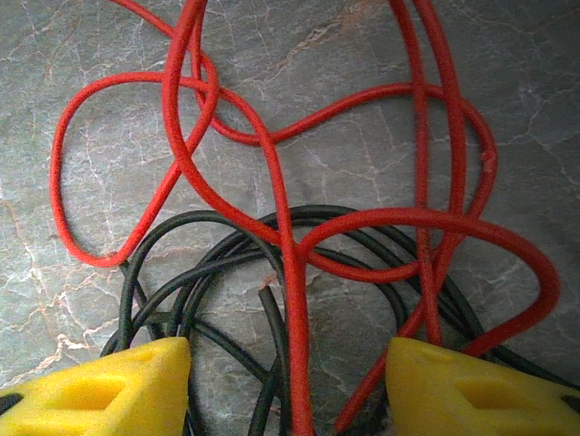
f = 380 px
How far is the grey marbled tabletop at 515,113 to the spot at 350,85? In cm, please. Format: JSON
{"estimate_cm": 4.5}
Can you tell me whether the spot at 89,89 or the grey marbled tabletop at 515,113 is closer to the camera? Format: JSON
{"estimate": "grey marbled tabletop at 515,113"}
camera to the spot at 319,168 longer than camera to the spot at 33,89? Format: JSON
{"estimate": false}
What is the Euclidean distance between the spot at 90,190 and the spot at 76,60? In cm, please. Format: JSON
{"estimate_cm": 5.3}
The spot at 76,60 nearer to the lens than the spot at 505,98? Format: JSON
{"estimate": false}
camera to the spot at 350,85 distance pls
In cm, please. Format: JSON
{"estimate_cm": 11.0}
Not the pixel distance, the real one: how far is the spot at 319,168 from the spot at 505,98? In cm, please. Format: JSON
{"estimate_cm": 5.2}
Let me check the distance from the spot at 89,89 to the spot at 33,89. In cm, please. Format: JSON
{"estimate_cm": 3.6}
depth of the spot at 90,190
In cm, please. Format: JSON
{"estimate_cm": 13.6}
